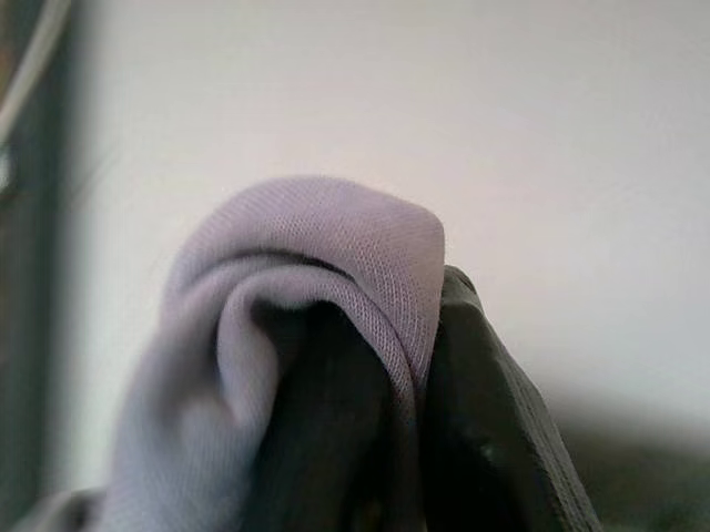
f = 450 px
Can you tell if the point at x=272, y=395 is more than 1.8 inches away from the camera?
Yes
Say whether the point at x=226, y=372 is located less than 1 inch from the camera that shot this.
No
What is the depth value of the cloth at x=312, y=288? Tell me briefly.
2.5 inches or so.
